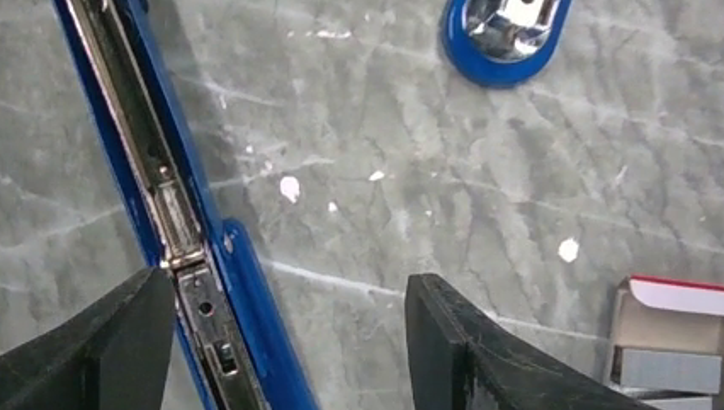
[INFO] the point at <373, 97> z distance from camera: 244 mm
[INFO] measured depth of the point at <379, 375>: 250 mm
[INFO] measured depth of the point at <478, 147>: 247 mm
